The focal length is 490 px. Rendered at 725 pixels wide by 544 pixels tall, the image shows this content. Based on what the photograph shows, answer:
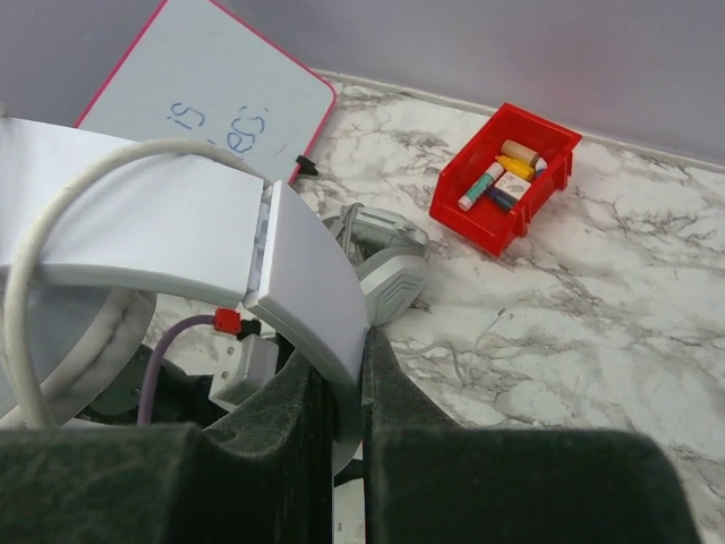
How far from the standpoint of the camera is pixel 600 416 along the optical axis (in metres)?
0.540

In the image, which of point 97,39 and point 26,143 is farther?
point 97,39

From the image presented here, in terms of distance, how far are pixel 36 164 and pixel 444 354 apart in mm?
581

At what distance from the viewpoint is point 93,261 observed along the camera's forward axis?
7.5cm

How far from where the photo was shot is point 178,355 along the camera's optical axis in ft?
2.490

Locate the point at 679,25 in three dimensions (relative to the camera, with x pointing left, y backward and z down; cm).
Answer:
(-33.3, -50.8, -25.9)

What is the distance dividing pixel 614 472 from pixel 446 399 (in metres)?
0.594

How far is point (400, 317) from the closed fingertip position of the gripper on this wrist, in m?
0.524

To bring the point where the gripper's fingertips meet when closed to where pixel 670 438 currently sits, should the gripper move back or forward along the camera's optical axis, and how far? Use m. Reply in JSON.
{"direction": "forward", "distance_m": 0.361}

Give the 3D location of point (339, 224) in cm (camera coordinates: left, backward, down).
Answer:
(3.1, -66.5, -6.3)

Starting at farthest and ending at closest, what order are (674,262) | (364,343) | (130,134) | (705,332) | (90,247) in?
(130,134), (674,262), (705,332), (364,343), (90,247)

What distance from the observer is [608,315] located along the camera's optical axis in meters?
0.584

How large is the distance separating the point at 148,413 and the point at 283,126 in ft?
1.846

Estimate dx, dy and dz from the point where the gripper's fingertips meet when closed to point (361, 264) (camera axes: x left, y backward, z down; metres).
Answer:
(-0.003, -0.463, -0.029)

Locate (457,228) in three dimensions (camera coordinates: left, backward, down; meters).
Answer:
(-0.129, -0.668, -0.059)

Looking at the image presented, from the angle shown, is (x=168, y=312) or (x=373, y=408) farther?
(x=168, y=312)

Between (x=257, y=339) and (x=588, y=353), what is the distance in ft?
1.332

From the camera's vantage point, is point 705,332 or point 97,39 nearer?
point 705,332

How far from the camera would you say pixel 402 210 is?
0.745 metres

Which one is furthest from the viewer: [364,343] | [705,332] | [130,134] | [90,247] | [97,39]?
[97,39]

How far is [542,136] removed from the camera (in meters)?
0.659

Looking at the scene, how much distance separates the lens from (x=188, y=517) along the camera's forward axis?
3.2cm

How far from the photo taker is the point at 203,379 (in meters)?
0.440

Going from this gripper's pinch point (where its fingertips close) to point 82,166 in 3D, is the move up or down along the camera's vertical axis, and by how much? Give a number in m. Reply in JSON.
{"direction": "up", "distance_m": 0.037}

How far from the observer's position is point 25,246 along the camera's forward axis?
7.2cm

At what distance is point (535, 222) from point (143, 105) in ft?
1.921

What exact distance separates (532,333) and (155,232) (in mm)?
583
